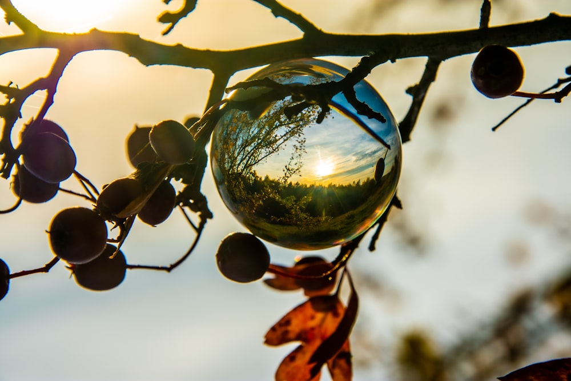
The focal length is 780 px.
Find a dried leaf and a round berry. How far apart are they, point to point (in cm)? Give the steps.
Dried leaf: at (338, 333), depth ≈ 18.9 cm
Round berry: at (77, 235), depth ≈ 15.0 cm
Difference in the image plane ≈ 5.9 cm
Depth difference = 18.9 − 15.0 = 3.9 cm
Total distance = √(difference in the image plane² + depth difference²) = √(5.9² + 3.9²) = 7.1 cm
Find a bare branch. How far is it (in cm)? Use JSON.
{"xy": [418, 98], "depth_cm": 19.3}
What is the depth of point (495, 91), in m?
0.16
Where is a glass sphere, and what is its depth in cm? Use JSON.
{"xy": [306, 161], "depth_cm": 15.0}
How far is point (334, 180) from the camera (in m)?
0.15
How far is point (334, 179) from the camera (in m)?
0.15
